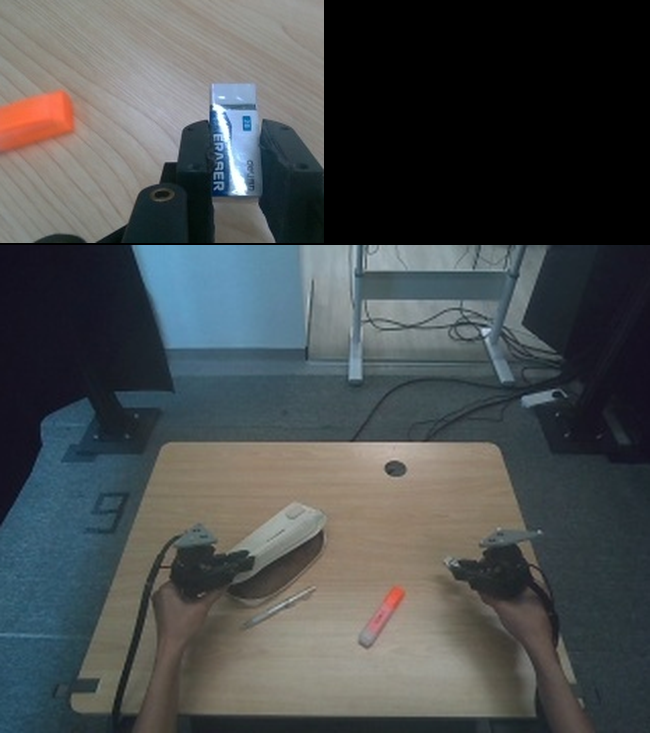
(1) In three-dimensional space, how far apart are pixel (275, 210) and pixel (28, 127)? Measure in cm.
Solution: about 13.9 centimetres
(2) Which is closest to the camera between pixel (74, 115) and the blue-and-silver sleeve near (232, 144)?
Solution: the blue-and-silver sleeve near (232, 144)
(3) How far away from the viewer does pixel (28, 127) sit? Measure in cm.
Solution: about 17.2 centimetres
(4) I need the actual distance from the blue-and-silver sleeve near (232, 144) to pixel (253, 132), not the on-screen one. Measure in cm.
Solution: about 0.7 centimetres
